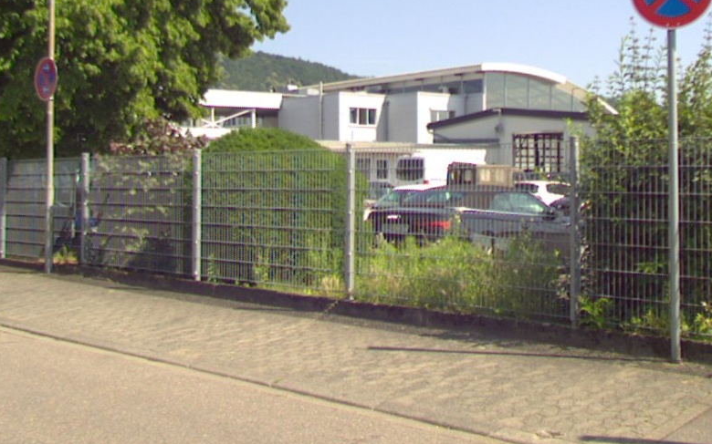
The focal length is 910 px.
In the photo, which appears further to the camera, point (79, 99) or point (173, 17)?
point (173, 17)

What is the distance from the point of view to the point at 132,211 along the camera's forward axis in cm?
1224

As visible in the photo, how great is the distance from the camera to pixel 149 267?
1217cm

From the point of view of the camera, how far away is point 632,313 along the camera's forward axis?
765cm

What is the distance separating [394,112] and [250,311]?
218ft

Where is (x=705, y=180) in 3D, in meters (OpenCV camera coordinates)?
(2.69, -0.31, 6.98)

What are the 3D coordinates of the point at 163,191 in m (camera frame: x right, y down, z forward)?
(-2.74, -0.44, 12.97)

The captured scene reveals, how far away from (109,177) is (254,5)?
19.3 feet

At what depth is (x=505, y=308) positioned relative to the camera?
8.40 meters

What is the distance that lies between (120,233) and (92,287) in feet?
2.53

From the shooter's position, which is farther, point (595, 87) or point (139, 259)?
point (139, 259)

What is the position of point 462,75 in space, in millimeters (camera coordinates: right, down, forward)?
(8854, -11962, 75555)

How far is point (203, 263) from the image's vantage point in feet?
35.5

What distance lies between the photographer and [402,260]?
34.6 feet

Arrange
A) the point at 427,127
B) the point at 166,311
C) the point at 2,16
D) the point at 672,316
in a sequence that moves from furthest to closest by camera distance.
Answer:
1. the point at 427,127
2. the point at 2,16
3. the point at 166,311
4. the point at 672,316

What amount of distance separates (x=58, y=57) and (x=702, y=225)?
10.4 m

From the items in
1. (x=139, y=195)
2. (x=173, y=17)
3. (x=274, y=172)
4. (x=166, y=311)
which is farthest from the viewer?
(x=173, y=17)

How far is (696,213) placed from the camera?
6947 mm

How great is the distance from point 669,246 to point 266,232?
4810mm

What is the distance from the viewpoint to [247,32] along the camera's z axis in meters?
20.0

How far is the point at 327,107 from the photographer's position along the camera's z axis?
74281mm

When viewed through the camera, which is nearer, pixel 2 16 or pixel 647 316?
pixel 647 316

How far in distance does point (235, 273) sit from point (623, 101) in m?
4.89
